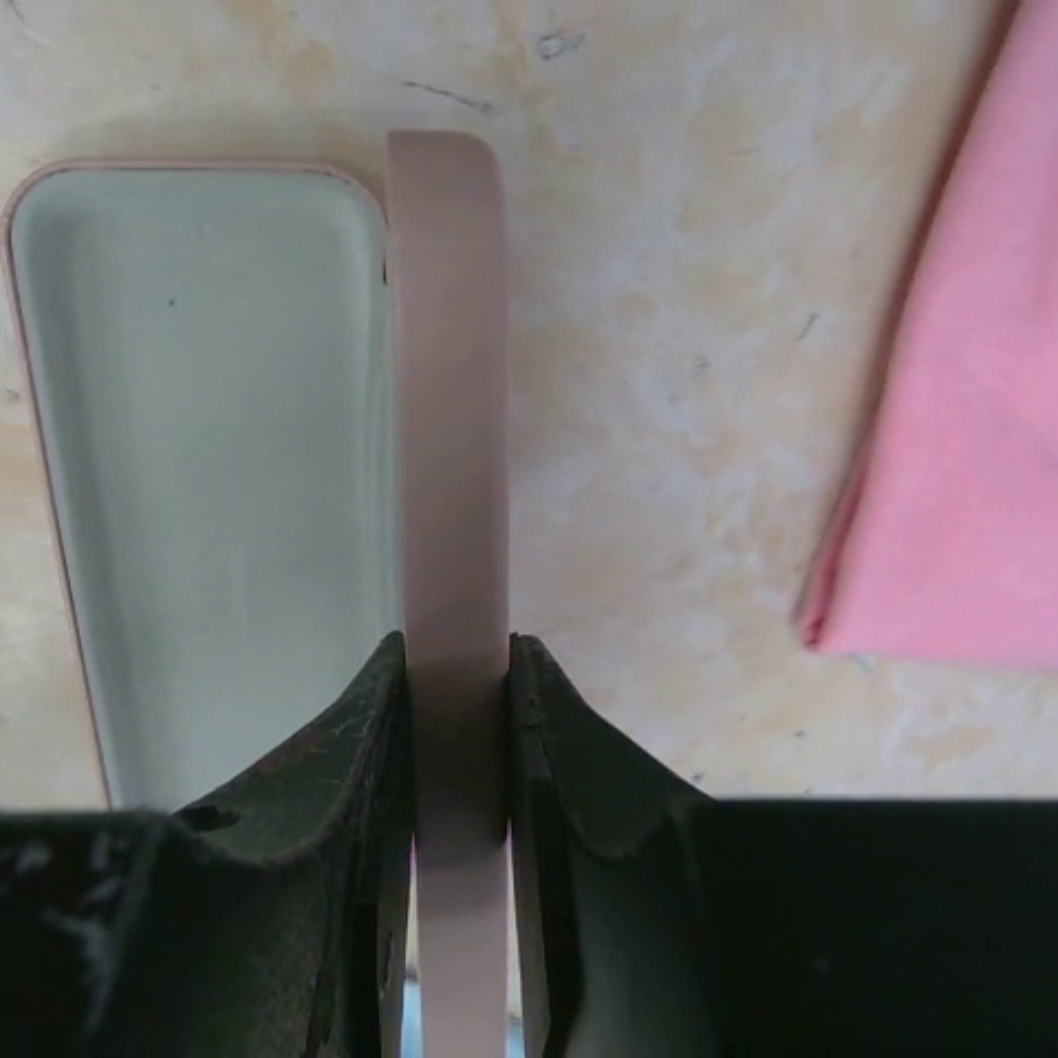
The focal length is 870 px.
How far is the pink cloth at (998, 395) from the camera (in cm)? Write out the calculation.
Physical span ≈ 15.6 cm
Edge pixels: (998, 62), (998, 664)
Apparent span = 664 - 62 = 602 px
Depth = focal length · physical span / apparent span = 870 · 15.6 / 602 = 22.5 cm
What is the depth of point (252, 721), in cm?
21.1
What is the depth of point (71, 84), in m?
0.16
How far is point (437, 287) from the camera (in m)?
0.11
